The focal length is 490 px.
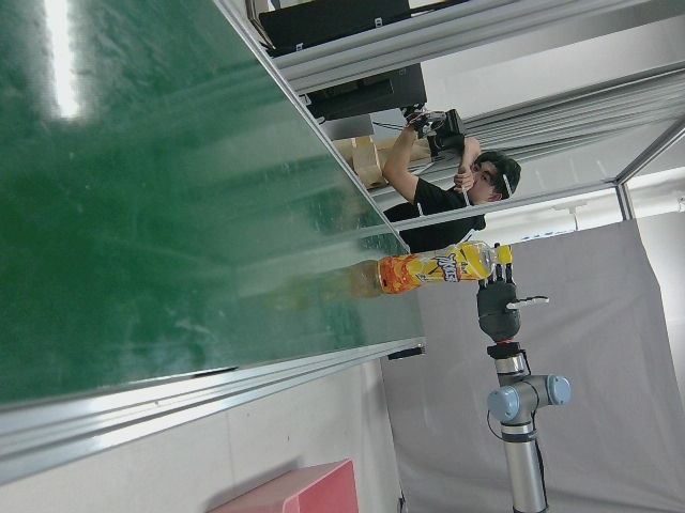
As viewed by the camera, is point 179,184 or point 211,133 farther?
point 211,133

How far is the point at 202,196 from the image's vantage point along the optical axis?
10.51 inches

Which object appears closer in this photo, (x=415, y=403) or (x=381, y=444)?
(x=381, y=444)

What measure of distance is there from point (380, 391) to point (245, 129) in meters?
1.453

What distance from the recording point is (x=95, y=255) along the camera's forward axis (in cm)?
17.8

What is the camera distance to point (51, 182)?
0.165 meters

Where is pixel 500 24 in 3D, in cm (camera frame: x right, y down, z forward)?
(20.0, -29.8, 63.1)

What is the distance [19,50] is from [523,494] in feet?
4.278

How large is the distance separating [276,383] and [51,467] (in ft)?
0.601

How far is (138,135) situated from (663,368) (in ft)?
5.802

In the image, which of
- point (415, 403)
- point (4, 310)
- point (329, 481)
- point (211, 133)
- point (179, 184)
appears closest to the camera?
point (4, 310)

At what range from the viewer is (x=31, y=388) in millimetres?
148

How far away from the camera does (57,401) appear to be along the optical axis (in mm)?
155

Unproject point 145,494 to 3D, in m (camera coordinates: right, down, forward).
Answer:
(-0.193, 0.232, 0.479)

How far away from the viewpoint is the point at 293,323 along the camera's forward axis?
0.383 metres

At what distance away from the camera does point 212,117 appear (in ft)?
0.984

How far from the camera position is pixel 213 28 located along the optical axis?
32.8 centimetres

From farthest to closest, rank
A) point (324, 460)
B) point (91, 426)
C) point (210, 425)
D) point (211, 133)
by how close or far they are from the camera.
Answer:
point (324, 460), point (210, 425), point (211, 133), point (91, 426)

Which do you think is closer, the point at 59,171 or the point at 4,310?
the point at 4,310

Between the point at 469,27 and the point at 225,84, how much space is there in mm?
416

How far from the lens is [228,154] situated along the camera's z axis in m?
0.313

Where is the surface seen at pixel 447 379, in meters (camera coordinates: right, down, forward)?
(0.357, 0.426, 1.698)

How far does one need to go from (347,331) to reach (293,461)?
39.2 cm
